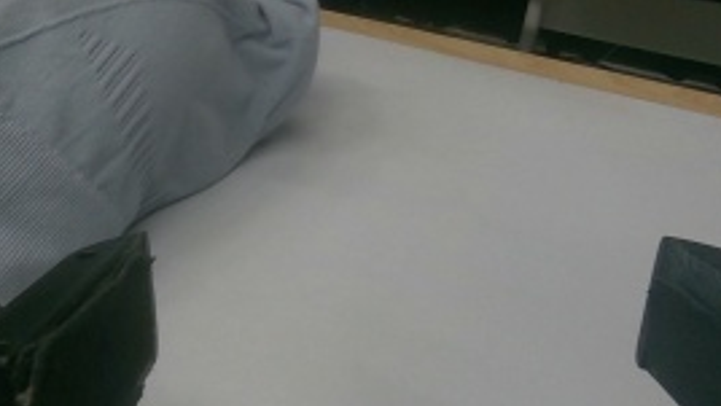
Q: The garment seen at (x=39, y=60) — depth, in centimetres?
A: It's 21.3 centimetres away.
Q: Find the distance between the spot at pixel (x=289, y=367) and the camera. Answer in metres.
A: About 0.211 metres.
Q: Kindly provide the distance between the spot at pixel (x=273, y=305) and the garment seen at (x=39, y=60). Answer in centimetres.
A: Somewhere around 12.7 centimetres.
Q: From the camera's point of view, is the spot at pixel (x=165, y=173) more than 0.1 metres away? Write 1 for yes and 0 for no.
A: 1
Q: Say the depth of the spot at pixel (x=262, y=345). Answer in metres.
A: Estimated at 0.218 metres.
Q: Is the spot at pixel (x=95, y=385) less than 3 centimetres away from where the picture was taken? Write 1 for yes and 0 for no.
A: 0
